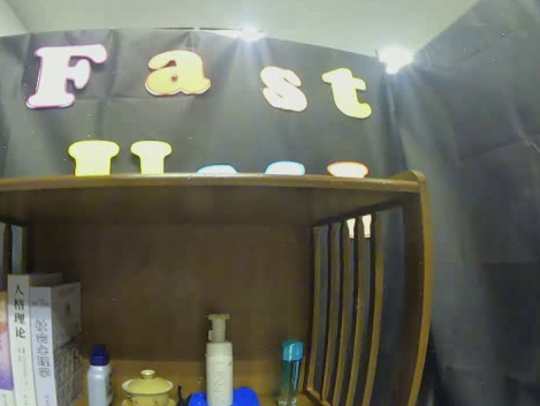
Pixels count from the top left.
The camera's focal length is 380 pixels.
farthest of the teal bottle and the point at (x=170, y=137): The point at (x=170, y=137).
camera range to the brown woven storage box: Not found.
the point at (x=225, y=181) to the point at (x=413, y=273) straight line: 8.9 in.
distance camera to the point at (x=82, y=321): 22.8 in.
